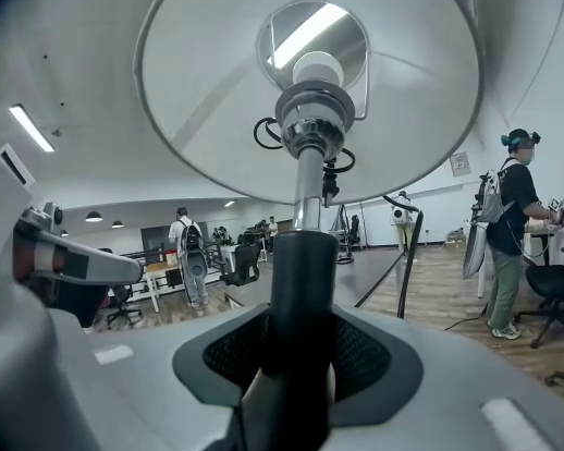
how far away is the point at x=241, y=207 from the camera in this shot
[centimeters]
544.1cm.
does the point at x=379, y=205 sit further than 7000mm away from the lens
No.
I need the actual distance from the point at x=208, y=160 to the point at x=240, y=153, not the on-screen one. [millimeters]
~32mm
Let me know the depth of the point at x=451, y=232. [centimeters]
Looks like 271.7cm.
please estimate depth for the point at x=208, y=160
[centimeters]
Its depth is about 15.1cm.
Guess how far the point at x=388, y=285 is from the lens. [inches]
81.1in, roughly.
